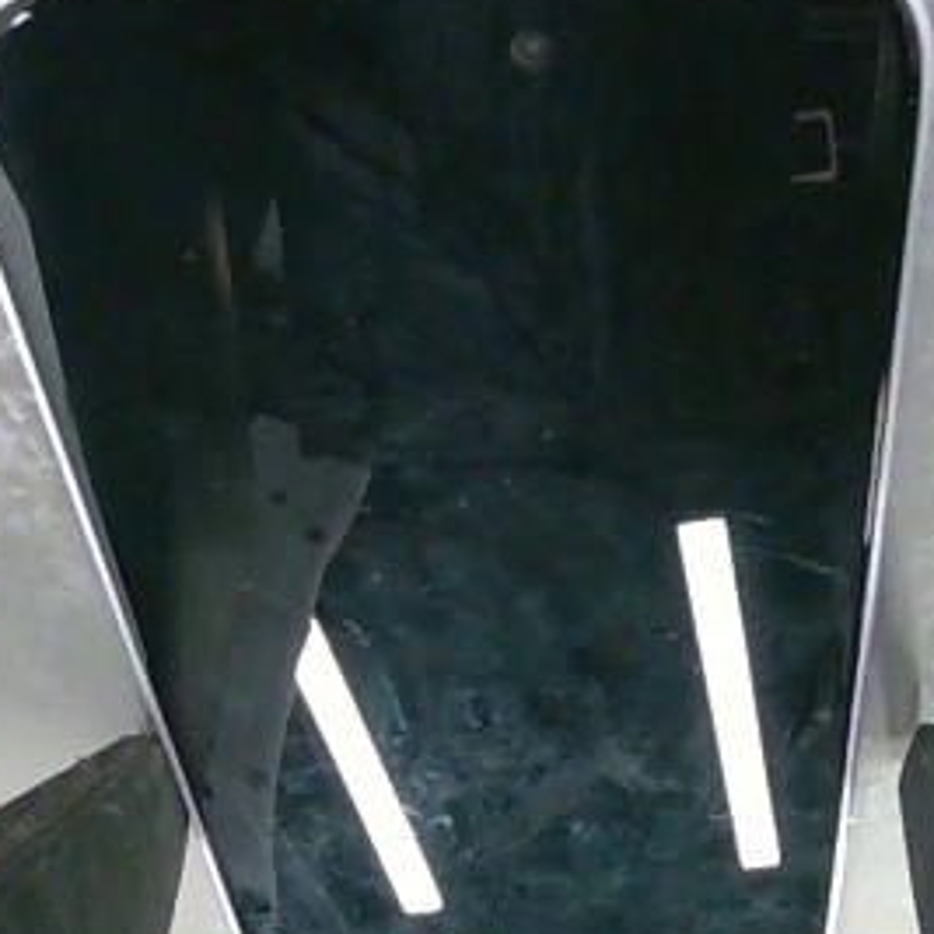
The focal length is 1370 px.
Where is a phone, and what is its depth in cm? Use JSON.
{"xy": [453, 250], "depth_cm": 10.4}
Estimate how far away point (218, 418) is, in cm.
11.4
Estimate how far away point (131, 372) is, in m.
0.11
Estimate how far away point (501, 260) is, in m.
0.10
